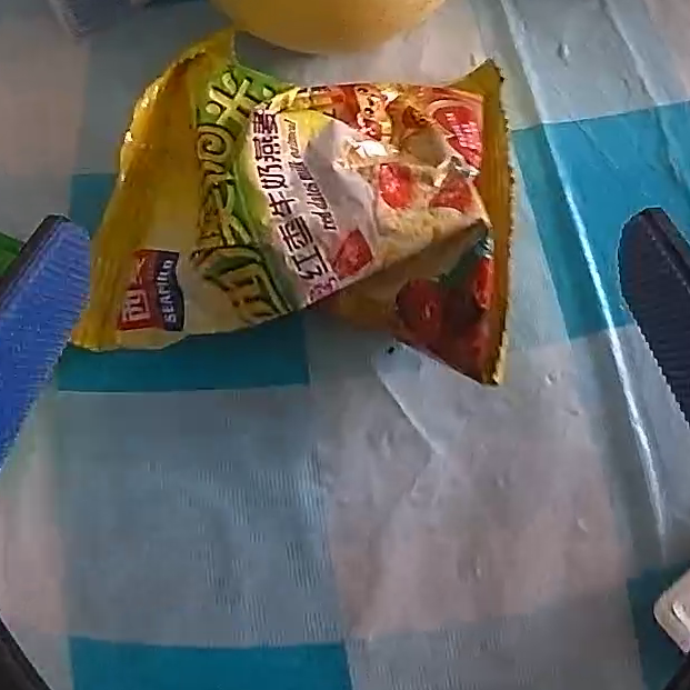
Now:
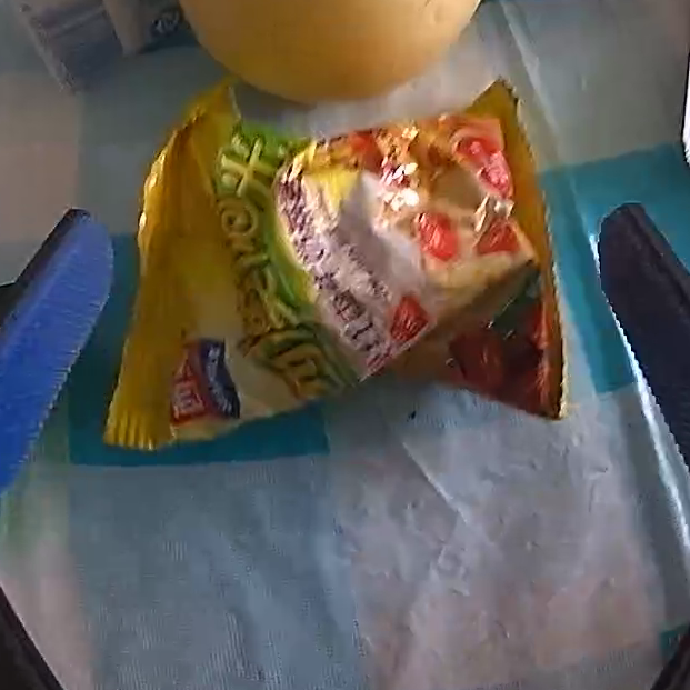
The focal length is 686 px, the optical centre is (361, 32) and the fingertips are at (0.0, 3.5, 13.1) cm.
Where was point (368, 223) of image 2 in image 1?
[331, 163]
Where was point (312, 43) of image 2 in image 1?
out of view
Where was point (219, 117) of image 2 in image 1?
[215, 57]
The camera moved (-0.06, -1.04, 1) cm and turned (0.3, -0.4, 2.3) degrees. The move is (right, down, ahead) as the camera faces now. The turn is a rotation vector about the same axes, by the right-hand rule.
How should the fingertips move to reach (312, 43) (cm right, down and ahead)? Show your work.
Match in image 1: out of view, so can't triangulate
Depth by eye ~ 14.1 cm
Right of the camera = (x - centre x) * depth / focal length = (312 - 361) * 14.1 / 686 = -1.0 cm
Down from the camera = (y - centre y) * depth / focal length = (43 - 32) * 14.1 / 686 = 0.2 cm
Offset = (right, down, depth) - fingertips = (-1.0, 0.2, 14.1) - (0.0, 3.5, 13.1) = (-1.0, -3.3, 1.0) cm
If I closed now, would that point be between the fingertips? no
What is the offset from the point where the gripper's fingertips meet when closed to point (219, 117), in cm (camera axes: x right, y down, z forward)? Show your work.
Match in image 1: (215, 57)
Lens distortion: small
With the camera's turn undone = (215, 57) rotated by (-0.3, 0.4, -2.3) degrees = (221, 66)
Disparity in y = 66 - 117 = -51 px
Pixels from centre = 66 - 32 = 34 px
Depth = (focal length * move down - pixels from centre * move ahead) / disparity = (686 * (-1.04) - 34 * 1) / (-51) = (-713.44 - 34) / (-51) = -747.44 / (-51) = 14.7 cm
Right of the camera = (x - centre x) * depth / focal length = (219 - 361) * 14.7 / 686 = -3.0 cm
Down from the camera = (y - centre y) * depth / focal length = (117 - 32) * 14.7 / 686 = 1.8 cm
Offset = (right, down, depth) - fingertips = (-3.0, 1.8, 14.7) - (0.0, 3.5, 13.1) = (-3.0, -1.7, 1.6) cm
If I closed now, would that point be between the fingertips? no
